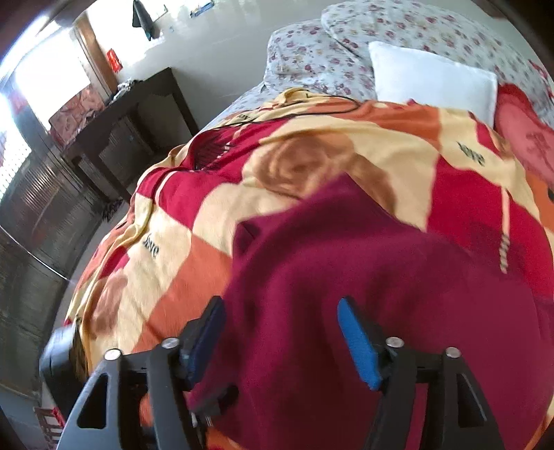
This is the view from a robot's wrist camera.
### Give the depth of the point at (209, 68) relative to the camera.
946 mm

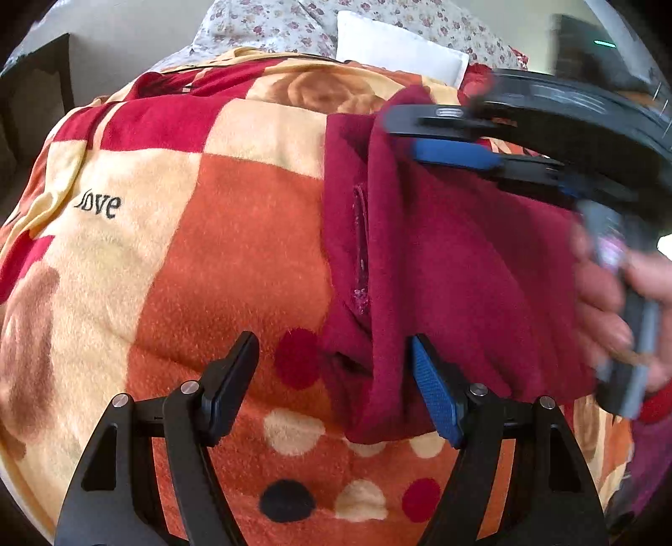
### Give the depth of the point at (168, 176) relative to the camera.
142 mm

